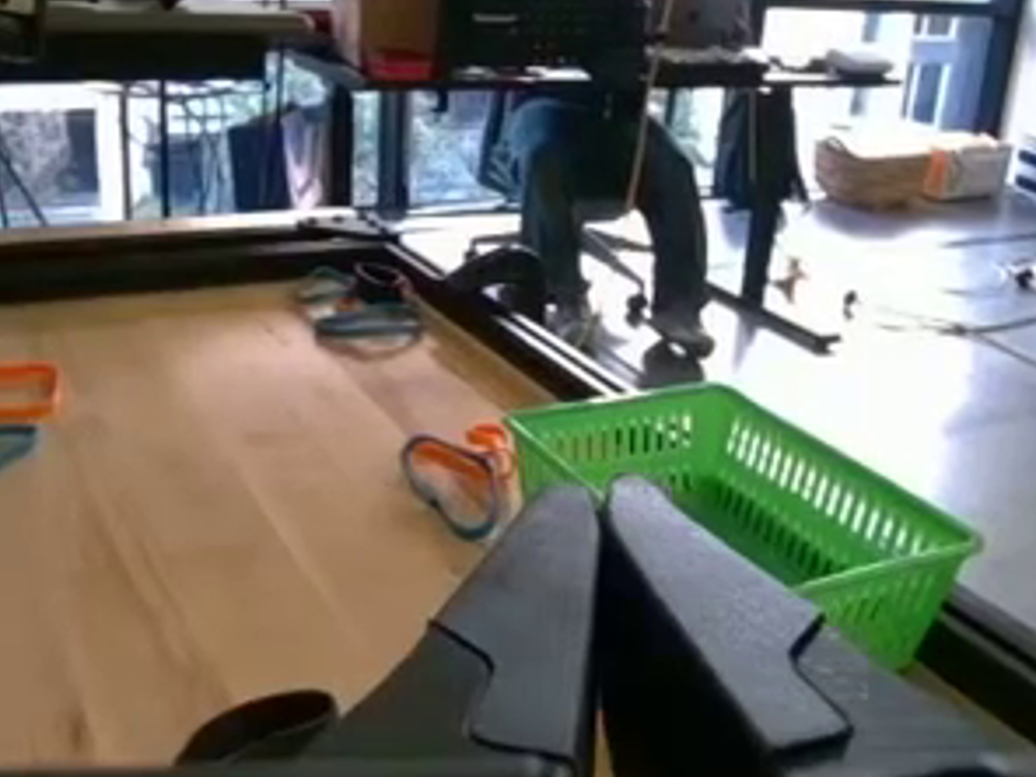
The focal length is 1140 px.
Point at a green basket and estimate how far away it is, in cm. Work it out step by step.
Pixel: (838, 530)
Edge pixels: (549, 407), (946, 590)
Apparent span = √((946 - 549)² + (590 - 407)²) = 437 px
Actual span ≈ 16.5 cm
Distance = focal length · actual span / apparent span = 1140 · 16.5 / 437 = 43.0 cm
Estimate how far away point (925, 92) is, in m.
5.200
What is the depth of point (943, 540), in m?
0.391
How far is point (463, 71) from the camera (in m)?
2.483
